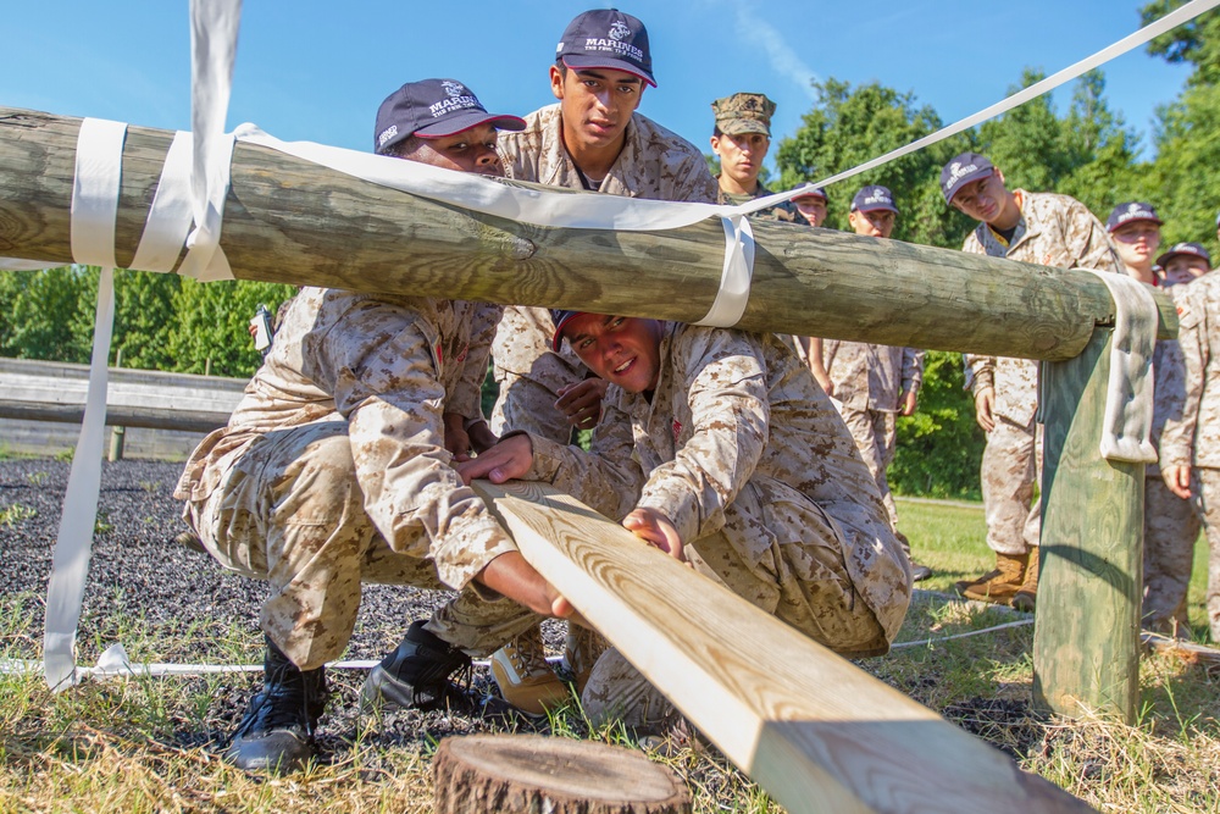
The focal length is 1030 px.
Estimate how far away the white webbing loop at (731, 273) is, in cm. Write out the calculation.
Endpoints: (745, 216), (718, 327)
Actual size ≈ 28.5 cm
Apparent size = √((745 − 718)² + (327 − 216)²) = 114 px
Depth = focal length × actual size ÷ apparent size = 1030 × 28.5 ÷ 114 = 257.5 cm
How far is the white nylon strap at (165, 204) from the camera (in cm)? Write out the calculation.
Endpoints: (191, 133), (146, 271)
Actual size ≈ 30.0 cm
Apparent size = √((191 − 146)² + (271 − 133)²) = 145 px
Depth = focal length × actual size ÷ apparent size = 1030 × 30.0 ÷ 145 = 213.1 cm
